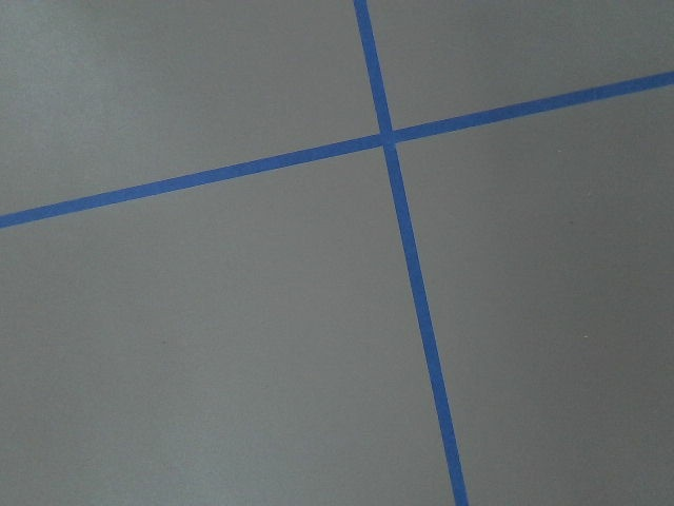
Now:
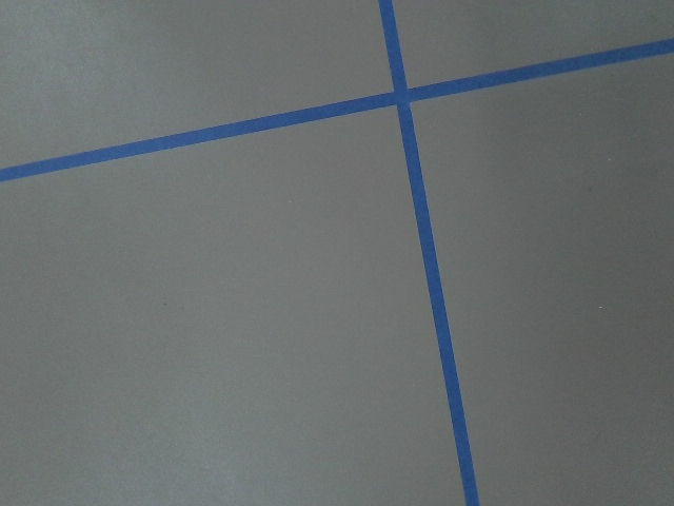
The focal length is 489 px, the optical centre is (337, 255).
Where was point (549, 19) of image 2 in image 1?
[526, 61]
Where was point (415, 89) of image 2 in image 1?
[400, 130]
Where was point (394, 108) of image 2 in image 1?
[380, 148]
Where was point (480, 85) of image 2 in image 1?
[463, 126]
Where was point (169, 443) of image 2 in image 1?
[169, 479]
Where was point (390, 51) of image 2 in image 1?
[375, 95]
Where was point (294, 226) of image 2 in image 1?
[287, 264]
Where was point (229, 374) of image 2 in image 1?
[227, 410]
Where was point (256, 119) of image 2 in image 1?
[249, 162]
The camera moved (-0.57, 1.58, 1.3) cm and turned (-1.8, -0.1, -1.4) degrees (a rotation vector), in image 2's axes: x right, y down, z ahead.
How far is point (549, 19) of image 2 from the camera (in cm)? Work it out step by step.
Match in image 1: (526, 61)
Lens distortion: small
Corrected for the turn = (526, 61) rotated by (1.8, 0.1, 1.4) degrees = (534, 48)
Parallax in y = 48 - 19 = 29 px
Pixels from centre = 48 - 255 = -207 px
Depth = (focal length · move down - pixels from centre · move ahead) / parallax = (489 · 1.58 - (-207) · 1.3) / 29 = (772.62 - (-269.1)) / 29 = 1041.72 / 29 = 35.9 cm
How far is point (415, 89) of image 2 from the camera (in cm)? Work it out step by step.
Match in image 1: (400, 130)
Lens distortion: small
Corrected for the turn = (400, 130) rotated by (1.8, 0.1, 1.4) degrees = (405, 115)
Parallax in y = 115 - 89 = 26 px
Pixels from centre = 115 - 255 = -140 px
Depth = (focal length · move down - pixels from centre · move ahead) / parallax = (489 · 1.58 - (-140) · 1.3) / 26 = (772.62 - (-182)) / 26 = 954.62 / 26 = 36.7 cm
